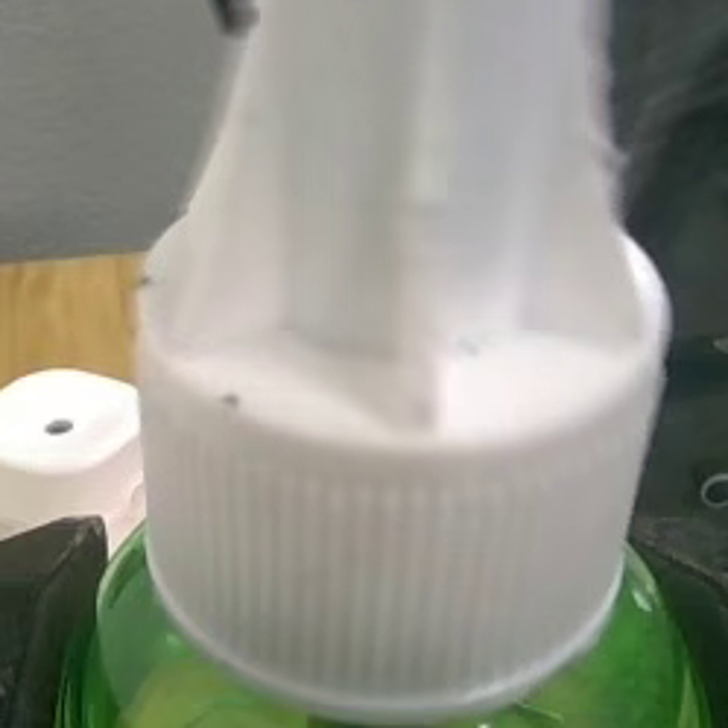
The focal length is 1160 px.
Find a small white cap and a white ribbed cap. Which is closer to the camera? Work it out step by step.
Small white cap: pixel (42, 454), depth ~ 34.3 cm
White ribbed cap: pixel (407, 323), depth ~ 5.4 cm
Compare the depths: 5.4 < 34.3
Closer to the camera: white ribbed cap
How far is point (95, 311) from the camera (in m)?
0.504
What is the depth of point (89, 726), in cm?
6.9
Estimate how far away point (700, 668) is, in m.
0.073
